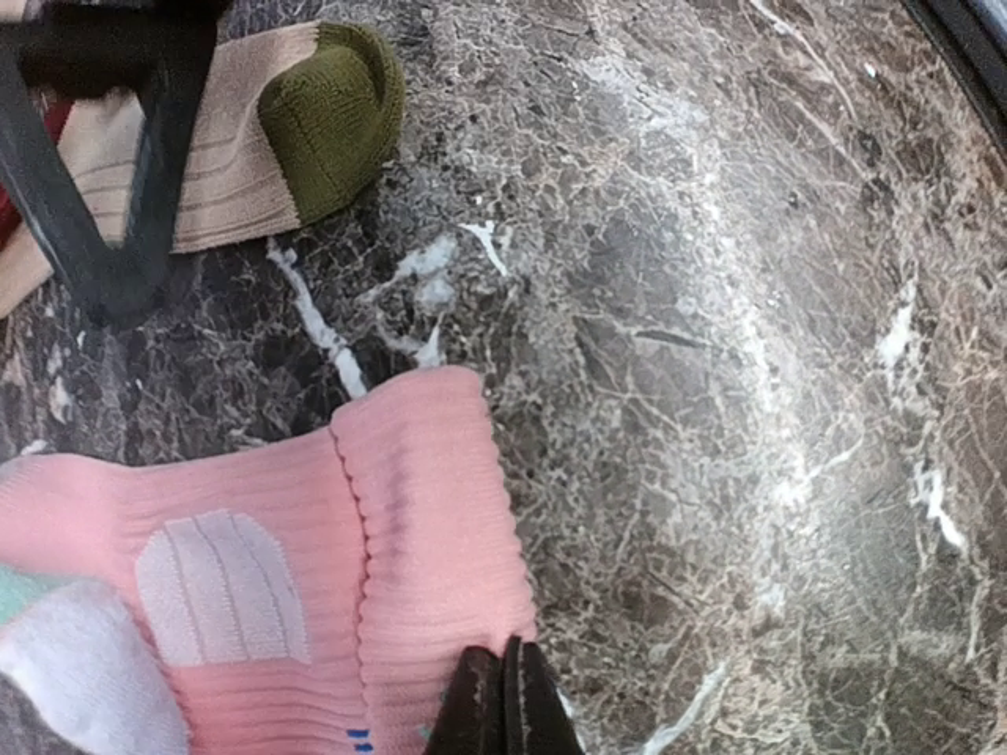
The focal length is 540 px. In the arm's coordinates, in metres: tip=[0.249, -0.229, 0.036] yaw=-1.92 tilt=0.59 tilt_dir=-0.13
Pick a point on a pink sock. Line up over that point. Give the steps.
Pink sock: at (309, 581)
Going straight down, the gripper lands at: (518, 628)
Offset right in the image ≈ -0.045 m
Offset up in the image ≈ 0.012 m
Image right, in the arm's axes = (cos(yaw), sin(yaw)) = (cos(-1.92), sin(-1.92)) = (-0.342, -0.940)
Image up, in the arm's axes = (-sin(yaw), cos(yaw)) = (0.940, -0.342)
Move = offset right × image right + offset up × image up = -0.045 × (-0.342, -0.940) + 0.012 × (0.940, -0.342) = (0.027, 0.038) m
Target = tip + move = (0.249, -0.229) + (0.027, 0.038) = (0.276, -0.191) m
Length of the move = √(0.027² + 0.038²) = 0.047 m
Lined up before the move (within 0.02 m)? 0.047 ≥ 0.02, so no
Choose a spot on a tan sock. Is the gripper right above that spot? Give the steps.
Tan sock: at (317, 85)
Going straight down, the gripper lands at: (518, 628)
Offset right in the image ≈ -0.050 m
Offset up in the image ≈ 0.141 m
Image right, in the arm's axes = (cos(yaw), sin(yaw)) = (cos(-1.92), sin(-1.92)) = (-0.342, -0.940)
Image up, in the arm's axes = (-sin(yaw), cos(yaw)) = (0.940, -0.342)
Move = offset right × image right + offset up × image up = -0.050 × (-0.342, -0.940) + 0.141 × (0.940, -0.342) = (0.150, -0.001) m
Target = tip + move = (0.249, -0.229) + (0.150, -0.001) = (0.399, -0.230) m
Length of the move = √(0.150² + (-0.001)²) = 0.150 m
Lined up (within 0.02 m)? 0.150 ≥ 0.02, so no
